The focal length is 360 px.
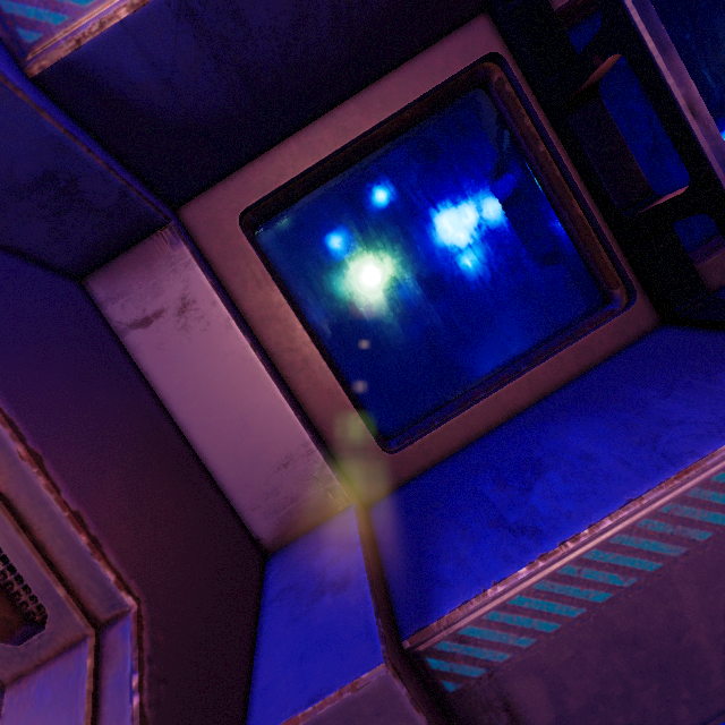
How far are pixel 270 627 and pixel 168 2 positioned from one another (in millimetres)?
1676

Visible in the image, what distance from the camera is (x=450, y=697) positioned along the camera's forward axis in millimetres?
966

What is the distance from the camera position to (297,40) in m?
1.10

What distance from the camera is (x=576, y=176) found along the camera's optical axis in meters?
1.41

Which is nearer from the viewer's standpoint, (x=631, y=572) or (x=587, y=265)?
(x=631, y=572)

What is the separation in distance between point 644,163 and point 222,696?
2395 mm

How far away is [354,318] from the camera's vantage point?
1.61 meters

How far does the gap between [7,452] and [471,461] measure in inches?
52.3

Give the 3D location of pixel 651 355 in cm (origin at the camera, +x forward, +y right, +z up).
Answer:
(134, 107, 3)

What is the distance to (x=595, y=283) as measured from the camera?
5.30 feet

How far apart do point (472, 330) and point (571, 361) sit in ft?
1.34

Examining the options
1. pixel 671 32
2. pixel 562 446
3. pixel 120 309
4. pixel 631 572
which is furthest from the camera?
pixel 671 32

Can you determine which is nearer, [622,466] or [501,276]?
[622,466]

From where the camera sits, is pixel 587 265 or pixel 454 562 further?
pixel 587 265

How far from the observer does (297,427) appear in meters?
1.33

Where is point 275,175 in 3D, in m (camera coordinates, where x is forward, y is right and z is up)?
(1.39, -0.33, 0.72)

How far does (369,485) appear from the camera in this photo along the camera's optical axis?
1473mm

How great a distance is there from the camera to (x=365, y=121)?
1.38 meters

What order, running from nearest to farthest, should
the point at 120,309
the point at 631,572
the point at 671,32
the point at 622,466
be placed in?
the point at 631,572 < the point at 622,466 < the point at 120,309 < the point at 671,32

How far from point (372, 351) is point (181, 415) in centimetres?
80

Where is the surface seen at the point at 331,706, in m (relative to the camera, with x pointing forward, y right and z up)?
(0.82, -0.07, -0.78)

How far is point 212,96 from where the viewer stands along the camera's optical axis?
1.11 m

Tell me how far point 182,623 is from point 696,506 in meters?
1.33
